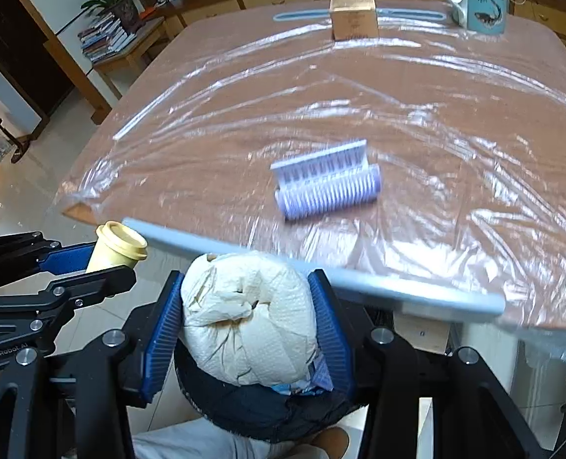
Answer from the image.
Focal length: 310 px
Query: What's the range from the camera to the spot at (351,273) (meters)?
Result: Approximately 0.174 m.
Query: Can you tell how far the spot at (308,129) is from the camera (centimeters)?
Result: Estimated at 26.2 cm.
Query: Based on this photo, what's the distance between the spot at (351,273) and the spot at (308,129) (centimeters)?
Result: ~14.6 cm
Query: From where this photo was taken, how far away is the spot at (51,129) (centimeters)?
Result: It's 235.4 cm away.
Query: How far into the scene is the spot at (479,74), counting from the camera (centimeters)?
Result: Its depth is about 24.4 cm.
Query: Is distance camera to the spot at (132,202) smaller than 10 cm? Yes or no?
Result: No.
